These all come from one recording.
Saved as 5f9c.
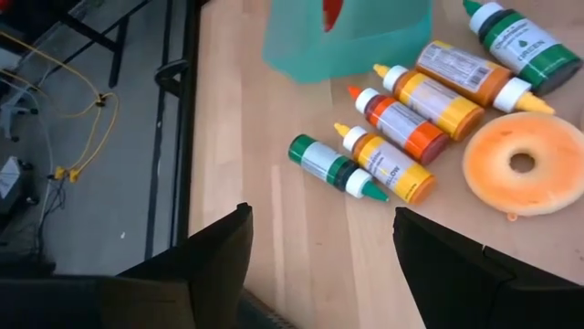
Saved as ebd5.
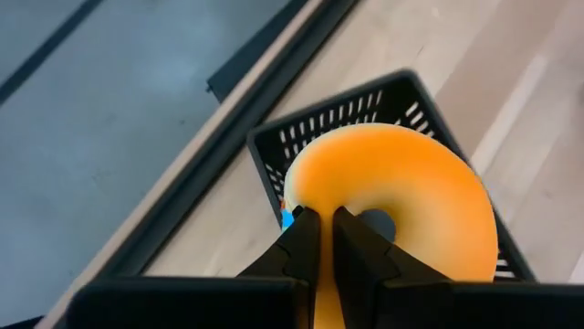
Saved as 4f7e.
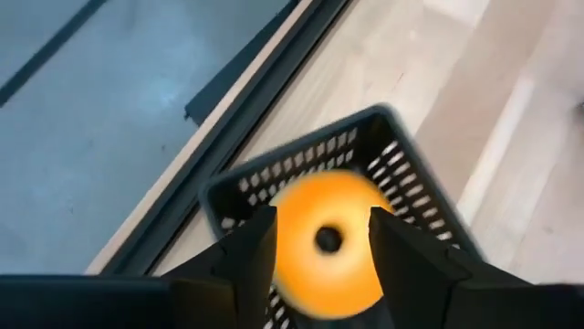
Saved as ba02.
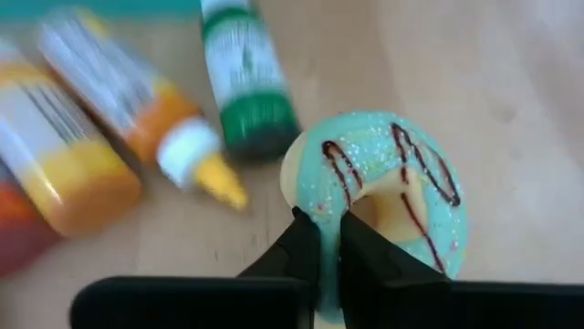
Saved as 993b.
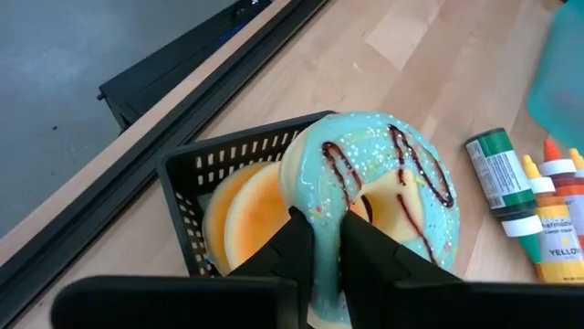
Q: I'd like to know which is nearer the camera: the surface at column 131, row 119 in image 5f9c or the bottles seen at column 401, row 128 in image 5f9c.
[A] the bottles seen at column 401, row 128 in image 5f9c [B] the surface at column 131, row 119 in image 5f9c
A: [A] the bottles seen at column 401, row 128 in image 5f9c
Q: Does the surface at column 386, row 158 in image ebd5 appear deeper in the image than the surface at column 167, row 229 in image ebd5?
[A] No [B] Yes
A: [A] No
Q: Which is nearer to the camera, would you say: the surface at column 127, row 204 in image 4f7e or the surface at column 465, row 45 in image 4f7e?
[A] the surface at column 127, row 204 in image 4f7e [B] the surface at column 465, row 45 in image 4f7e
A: [B] the surface at column 465, row 45 in image 4f7e
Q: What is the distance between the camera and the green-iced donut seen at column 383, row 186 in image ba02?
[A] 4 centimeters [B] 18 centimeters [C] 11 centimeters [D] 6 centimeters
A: [C] 11 centimeters
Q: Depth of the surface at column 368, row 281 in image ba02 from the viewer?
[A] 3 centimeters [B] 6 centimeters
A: [B] 6 centimeters
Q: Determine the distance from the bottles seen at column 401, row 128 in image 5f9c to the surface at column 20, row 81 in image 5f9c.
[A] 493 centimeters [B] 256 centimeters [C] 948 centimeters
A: [A] 493 centimeters
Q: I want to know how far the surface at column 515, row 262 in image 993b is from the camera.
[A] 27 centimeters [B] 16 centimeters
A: [A] 27 centimeters
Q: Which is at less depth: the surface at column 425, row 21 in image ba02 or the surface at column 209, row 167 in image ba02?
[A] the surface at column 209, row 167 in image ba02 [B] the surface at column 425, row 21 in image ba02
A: [A] the surface at column 209, row 167 in image ba02
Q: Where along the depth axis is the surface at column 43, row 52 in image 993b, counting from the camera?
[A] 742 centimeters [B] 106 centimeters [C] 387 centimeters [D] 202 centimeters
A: [B] 106 centimeters
